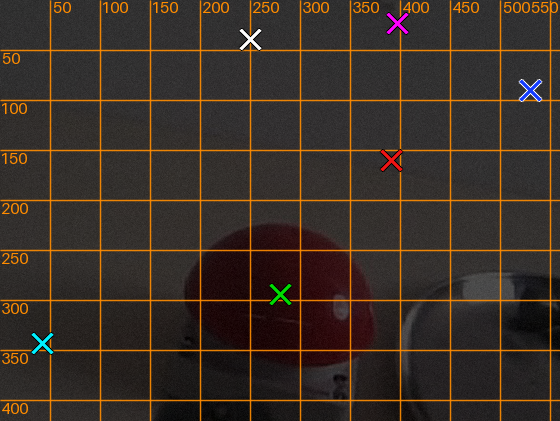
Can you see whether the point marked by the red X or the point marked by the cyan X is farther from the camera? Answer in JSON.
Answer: {"estimate": "point marked by the red X"}
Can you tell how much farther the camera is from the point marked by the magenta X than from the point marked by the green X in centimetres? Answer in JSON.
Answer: {"estimate_cm": 28.2}
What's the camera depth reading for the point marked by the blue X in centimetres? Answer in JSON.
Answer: {"estimate_cm": 68.1}
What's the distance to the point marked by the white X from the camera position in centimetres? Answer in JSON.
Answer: {"estimate_cm": 64.4}
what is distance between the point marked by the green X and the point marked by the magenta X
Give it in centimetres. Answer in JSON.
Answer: {"estimate_cm": 33.3}
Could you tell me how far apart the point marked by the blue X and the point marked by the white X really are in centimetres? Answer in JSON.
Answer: {"estimate_cm": 20.2}
